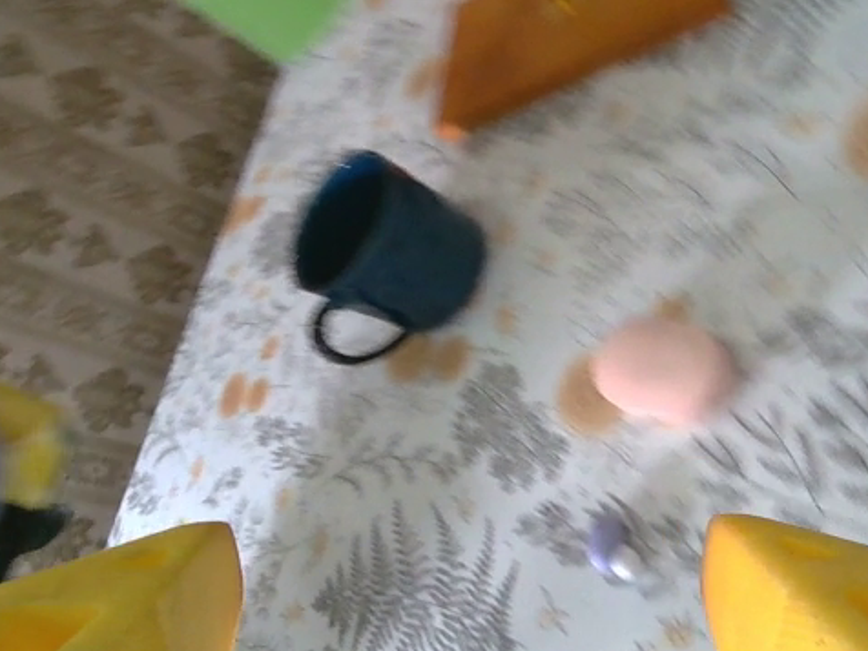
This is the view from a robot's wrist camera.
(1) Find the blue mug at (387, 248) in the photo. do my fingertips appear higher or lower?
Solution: The fingertips are lower in the photo.
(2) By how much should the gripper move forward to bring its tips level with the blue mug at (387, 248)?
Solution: The blue mug at (387, 248) is 28.1 cm ahead.
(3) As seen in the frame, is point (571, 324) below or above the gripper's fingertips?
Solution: Point (571, 324) appears above the gripper's fingertips in the frame.
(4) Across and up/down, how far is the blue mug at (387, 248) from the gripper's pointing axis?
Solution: It's 3.9 cm to the left and 7.1 cm down in the gripper's frame.
